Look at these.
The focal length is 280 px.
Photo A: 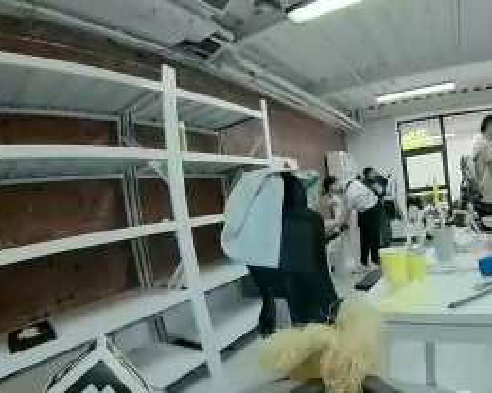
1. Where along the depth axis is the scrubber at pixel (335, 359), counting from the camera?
about 0.3 ft
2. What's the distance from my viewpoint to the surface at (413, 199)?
about 14.9 ft
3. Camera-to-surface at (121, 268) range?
about 6.9 ft
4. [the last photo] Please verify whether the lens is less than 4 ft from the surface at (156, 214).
nope
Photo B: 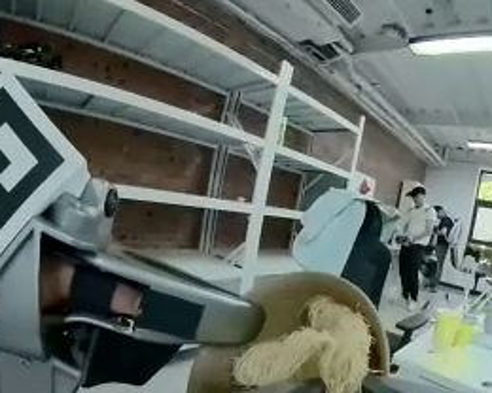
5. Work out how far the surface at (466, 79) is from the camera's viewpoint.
about 8.1 ft
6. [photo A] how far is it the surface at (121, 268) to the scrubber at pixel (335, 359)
about 7.4 ft
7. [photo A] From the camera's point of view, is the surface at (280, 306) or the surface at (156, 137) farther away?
the surface at (156, 137)
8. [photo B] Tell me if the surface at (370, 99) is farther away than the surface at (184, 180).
yep
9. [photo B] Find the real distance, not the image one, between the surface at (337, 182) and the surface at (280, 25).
about 4.9 ft
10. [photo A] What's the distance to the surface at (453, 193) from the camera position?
about 13.5 ft
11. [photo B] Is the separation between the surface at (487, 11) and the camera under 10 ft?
yep
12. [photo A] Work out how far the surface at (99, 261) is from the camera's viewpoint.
about 6.5 ft
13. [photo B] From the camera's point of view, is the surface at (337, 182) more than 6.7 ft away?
yep
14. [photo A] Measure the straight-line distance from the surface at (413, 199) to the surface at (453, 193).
about 2.4 ft
